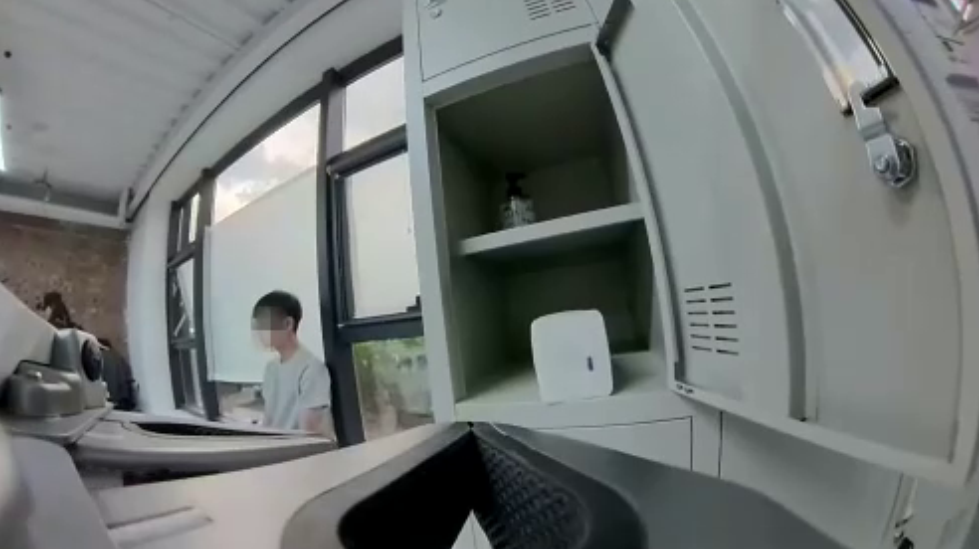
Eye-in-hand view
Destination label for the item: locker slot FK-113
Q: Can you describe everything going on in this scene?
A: A gripper is in front of an open metal locker with a pump bottle on its upper shelf and a white rounded item on the lower one. To the left, a person in a light T-shirt sits by tall dark-framed windows, with part of some robotic equipment in the foreground. A brick wall is visible farther back.
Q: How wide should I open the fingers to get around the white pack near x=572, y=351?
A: 8.0 cm
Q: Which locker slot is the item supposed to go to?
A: Locker slot FK-113
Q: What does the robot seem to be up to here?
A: It seems to be reaching toward an open locker to place or pick up an item.
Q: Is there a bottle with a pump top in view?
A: Yes, there is a pump bottle in view.
